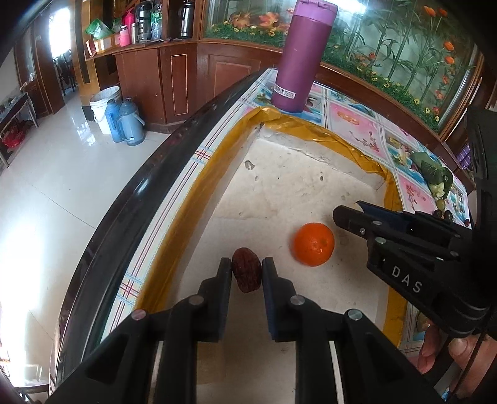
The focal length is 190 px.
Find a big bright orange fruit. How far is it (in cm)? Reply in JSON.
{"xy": [313, 244], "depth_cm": 13.6}
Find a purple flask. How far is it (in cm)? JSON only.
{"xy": [301, 80], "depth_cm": 24.1}
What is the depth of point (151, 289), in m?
0.092
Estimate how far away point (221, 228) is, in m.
0.158
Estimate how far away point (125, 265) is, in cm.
13.0
